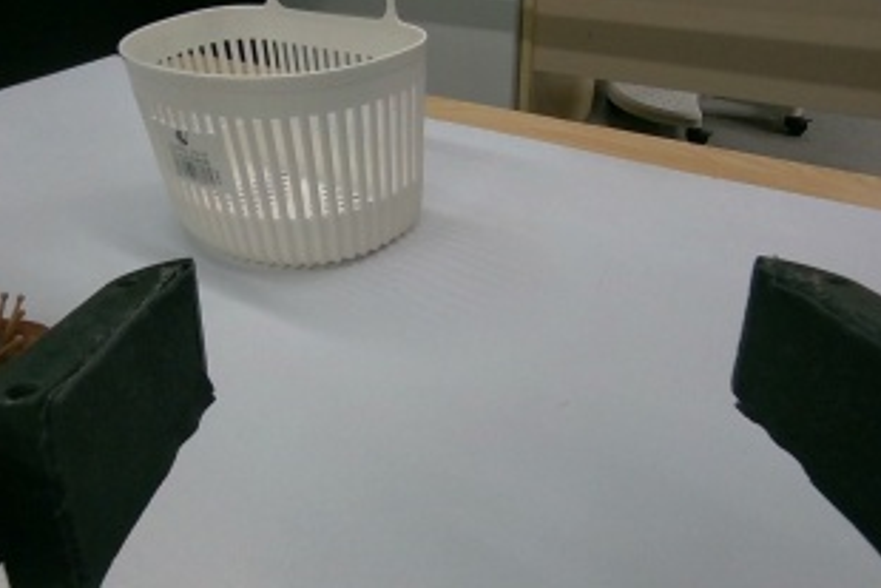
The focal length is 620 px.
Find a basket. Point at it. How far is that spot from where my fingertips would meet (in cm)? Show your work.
Where the fingertips would meet: at (464, 283), depth ≈ 11.2 cm
Basket: at (282, 89), depth ≈ 25.2 cm
Forward = object depth - fingertip depth = 25.2 - 11.2 = 14.0 cm
Right of the fingertips ≈ -6.3 cm
Down from the fingertips ≈ -7.1 cm
Distance = √(forward² + right² + down²) = √(14.0² + (-6.3)² + (-7.1)²) = 16.9 cm
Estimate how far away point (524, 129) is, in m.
0.51
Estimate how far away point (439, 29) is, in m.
1.55
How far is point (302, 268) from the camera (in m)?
0.31
